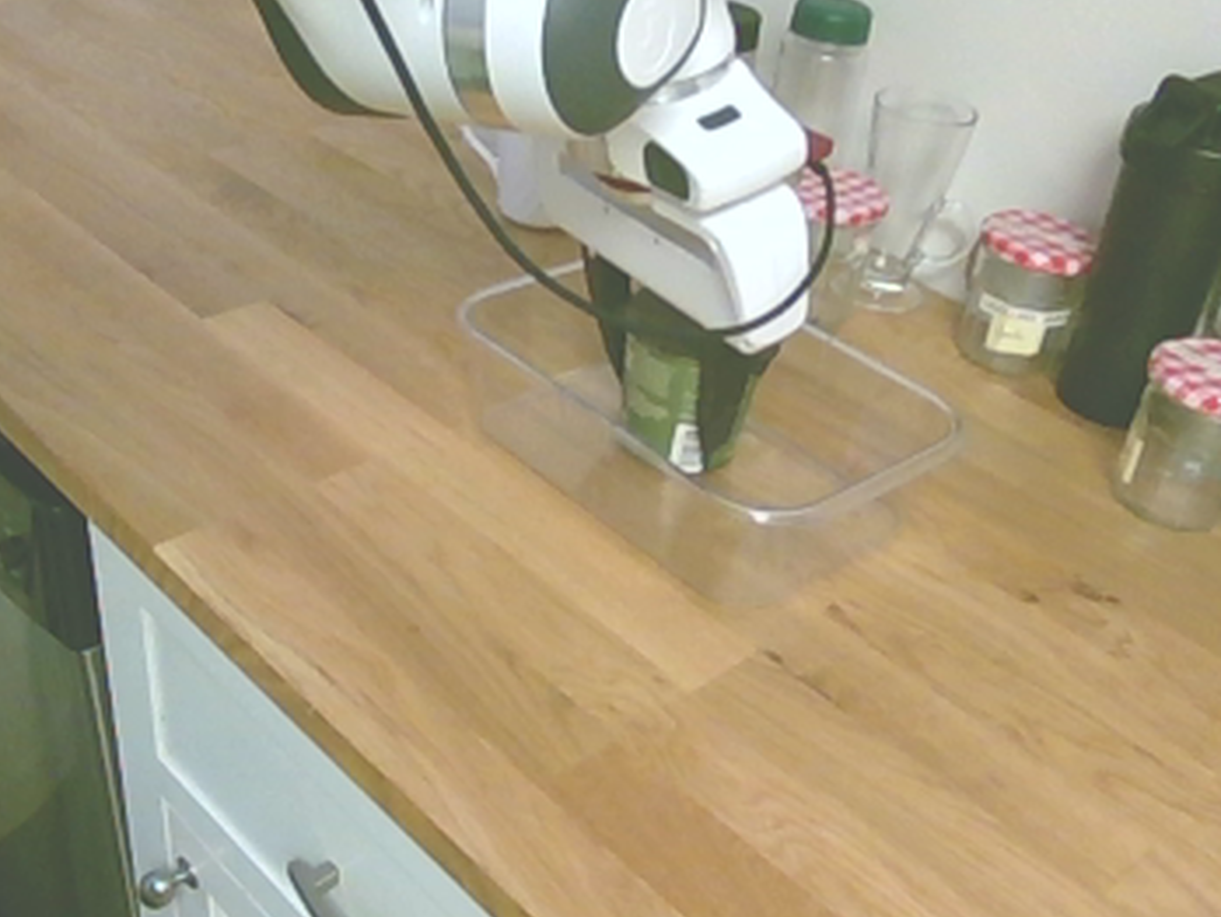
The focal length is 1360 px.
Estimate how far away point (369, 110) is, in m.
0.608
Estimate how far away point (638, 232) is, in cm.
71.0
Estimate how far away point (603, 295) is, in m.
0.794
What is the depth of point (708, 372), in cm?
72.9
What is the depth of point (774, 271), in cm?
64.6
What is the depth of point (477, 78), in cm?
55.0
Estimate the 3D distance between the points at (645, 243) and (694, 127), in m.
0.089
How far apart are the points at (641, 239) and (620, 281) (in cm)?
7.3
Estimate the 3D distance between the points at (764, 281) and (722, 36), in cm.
11.4
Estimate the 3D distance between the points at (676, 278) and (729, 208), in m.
0.070
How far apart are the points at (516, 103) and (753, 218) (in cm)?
13.9
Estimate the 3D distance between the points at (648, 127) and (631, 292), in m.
0.168
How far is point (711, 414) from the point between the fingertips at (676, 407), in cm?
5.9
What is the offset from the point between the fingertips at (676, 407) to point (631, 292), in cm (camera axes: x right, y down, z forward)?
-2.8, -6.6, -1.2
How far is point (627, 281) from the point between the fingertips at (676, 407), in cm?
7.9
